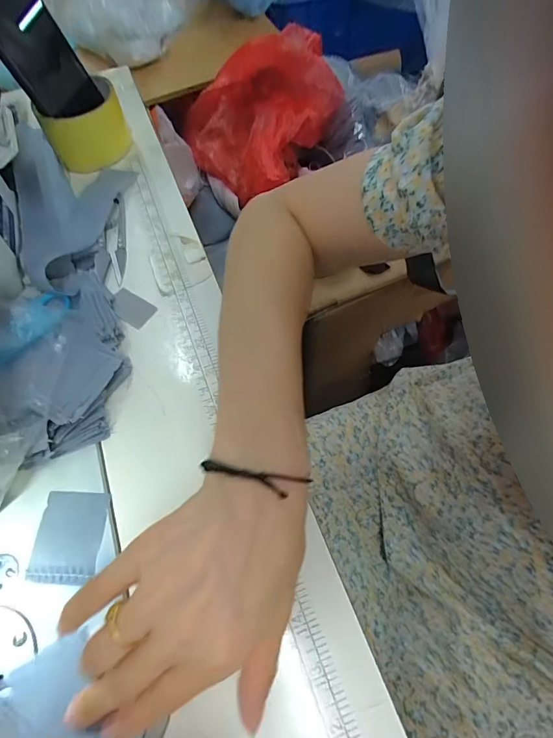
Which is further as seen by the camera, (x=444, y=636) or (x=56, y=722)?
(x=444, y=636)

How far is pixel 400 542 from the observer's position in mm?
482

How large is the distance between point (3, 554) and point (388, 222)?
0.323m

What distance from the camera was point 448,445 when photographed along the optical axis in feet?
1.478

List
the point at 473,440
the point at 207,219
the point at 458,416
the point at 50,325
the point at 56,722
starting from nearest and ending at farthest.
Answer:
the point at 56,722 → the point at 50,325 → the point at 473,440 → the point at 458,416 → the point at 207,219

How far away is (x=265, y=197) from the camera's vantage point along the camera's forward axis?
327 millimetres

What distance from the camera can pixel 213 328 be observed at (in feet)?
1.138

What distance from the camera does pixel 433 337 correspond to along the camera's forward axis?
3.298 feet

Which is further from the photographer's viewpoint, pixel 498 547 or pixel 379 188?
pixel 498 547

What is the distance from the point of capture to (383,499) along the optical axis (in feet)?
1.615

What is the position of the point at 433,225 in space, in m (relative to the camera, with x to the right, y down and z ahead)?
(0.094, -0.086, 0.252)

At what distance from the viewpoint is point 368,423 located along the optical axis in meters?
0.529

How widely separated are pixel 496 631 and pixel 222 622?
0.356m

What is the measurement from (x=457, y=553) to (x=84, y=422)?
378 millimetres

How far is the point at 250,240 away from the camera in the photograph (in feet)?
1.011

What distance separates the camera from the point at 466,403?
46.7cm

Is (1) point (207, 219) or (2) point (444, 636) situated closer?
(2) point (444, 636)

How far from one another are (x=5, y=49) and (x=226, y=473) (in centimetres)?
51.9

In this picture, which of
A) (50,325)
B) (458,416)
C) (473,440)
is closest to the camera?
(50,325)

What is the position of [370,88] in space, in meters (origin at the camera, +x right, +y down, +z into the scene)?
(0.131, -0.391, 0.586)

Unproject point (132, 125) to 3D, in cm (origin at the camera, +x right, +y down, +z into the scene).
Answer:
(-16.3, -27.5, 47.4)

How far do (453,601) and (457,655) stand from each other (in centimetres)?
4.8

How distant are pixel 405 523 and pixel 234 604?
34.2cm
